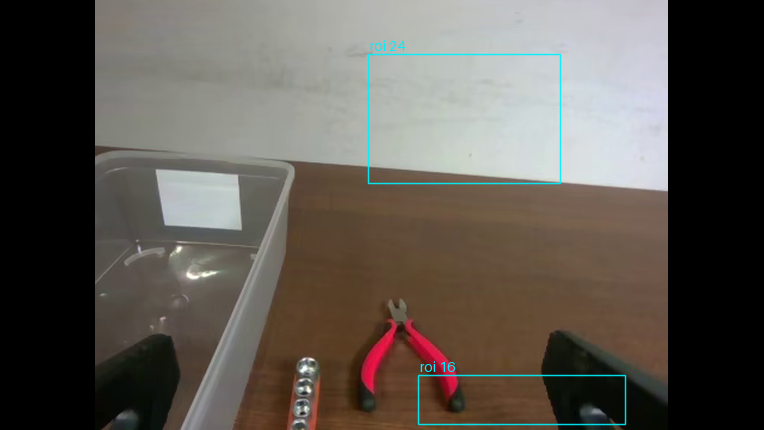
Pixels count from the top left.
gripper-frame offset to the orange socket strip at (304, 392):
1.5 in to the left, 5.7 in down and 4.2 in forward.
